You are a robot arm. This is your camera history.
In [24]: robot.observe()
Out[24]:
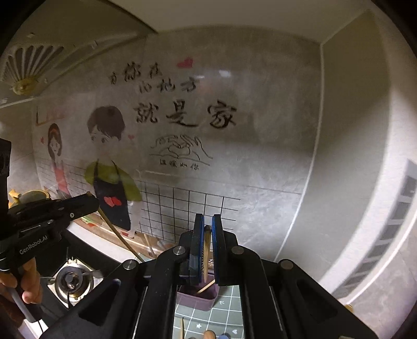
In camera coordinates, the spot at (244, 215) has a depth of 370 mm.
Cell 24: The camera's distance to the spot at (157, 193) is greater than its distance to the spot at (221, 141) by 82 mm.
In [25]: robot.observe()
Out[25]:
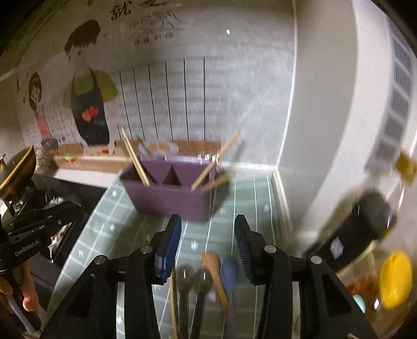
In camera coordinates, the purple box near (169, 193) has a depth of 282 mm.
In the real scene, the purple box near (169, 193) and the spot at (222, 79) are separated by 244 mm, point to point.
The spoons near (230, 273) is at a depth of 235 mm.
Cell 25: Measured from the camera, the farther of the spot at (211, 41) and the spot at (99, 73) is the spot at (99, 73).
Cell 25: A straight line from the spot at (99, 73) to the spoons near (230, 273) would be 539 mm long.
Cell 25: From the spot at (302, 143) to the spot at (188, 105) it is 245 mm.
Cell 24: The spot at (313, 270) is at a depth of 192 mm.
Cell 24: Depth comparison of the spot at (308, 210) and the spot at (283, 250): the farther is the spot at (283, 250).
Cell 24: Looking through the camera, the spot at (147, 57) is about 274 mm away.
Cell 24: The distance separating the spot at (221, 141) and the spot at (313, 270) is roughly 304 mm.
